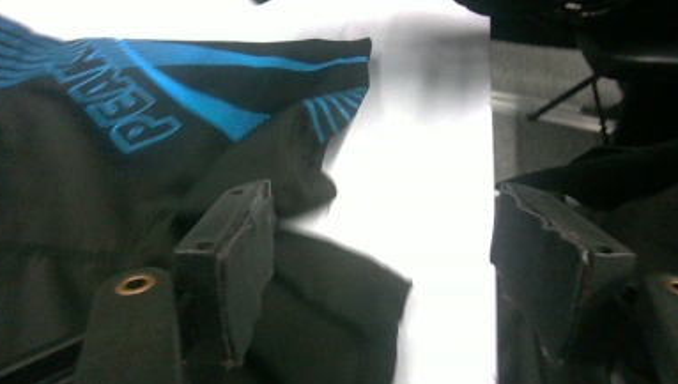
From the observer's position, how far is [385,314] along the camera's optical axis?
7.48 inches

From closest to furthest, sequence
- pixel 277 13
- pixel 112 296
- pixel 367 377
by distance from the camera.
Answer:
pixel 112 296, pixel 367 377, pixel 277 13

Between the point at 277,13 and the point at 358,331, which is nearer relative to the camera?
the point at 358,331

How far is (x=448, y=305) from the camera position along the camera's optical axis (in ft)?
0.641

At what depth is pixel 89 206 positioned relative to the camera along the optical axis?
22.5cm

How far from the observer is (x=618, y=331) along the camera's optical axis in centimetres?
6.8

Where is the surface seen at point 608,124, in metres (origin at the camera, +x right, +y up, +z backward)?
(0.751, 0.188, -1.048)

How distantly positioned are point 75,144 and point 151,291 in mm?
241

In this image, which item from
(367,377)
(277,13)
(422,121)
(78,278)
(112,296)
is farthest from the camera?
(277,13)

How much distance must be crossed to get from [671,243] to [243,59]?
31.7cm

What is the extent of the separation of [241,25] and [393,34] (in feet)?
0.459

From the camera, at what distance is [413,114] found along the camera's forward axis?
28.5cm

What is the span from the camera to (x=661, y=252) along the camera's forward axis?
207 mm

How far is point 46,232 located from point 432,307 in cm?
21.3

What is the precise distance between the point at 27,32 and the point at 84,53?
0.046 metres

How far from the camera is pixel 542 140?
1.077 m

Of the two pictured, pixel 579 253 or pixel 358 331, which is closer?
pixel 579 253

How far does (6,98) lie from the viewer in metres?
0.281

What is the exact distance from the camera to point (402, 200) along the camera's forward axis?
0.236 meters

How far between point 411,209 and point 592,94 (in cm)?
120.9

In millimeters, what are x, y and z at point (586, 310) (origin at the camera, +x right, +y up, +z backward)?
(46, -22, -69)

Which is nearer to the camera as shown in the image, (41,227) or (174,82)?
(41,227)

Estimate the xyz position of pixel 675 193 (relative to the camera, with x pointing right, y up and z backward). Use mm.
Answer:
(206, -1, -228)
